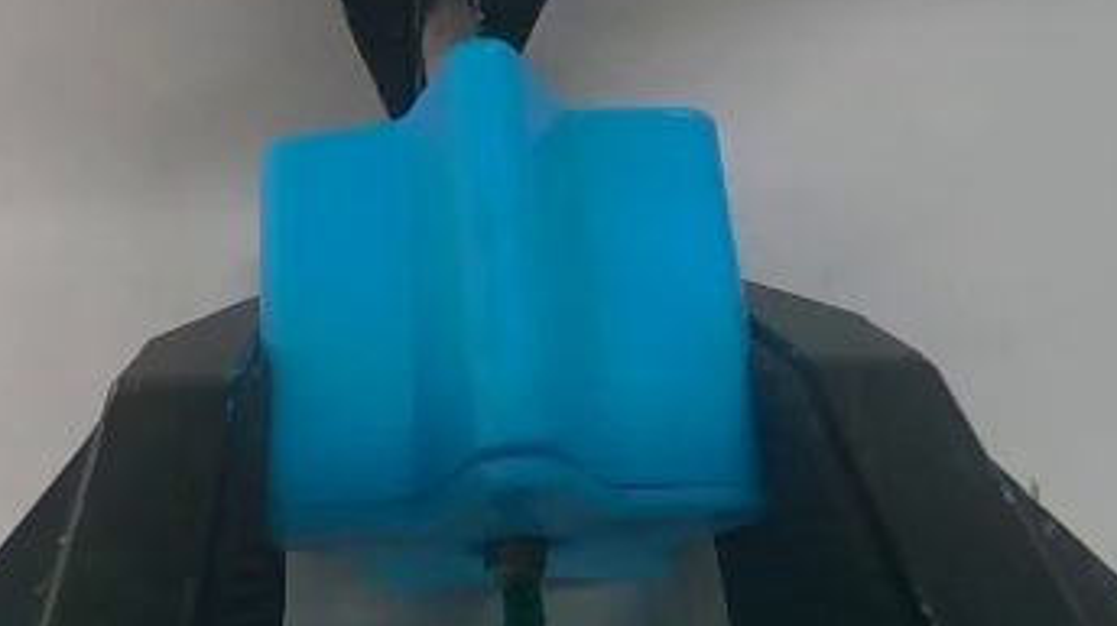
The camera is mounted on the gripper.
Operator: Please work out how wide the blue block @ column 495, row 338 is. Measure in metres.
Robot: 0.030 metres
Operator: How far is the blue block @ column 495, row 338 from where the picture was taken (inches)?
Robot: 2.9 inches
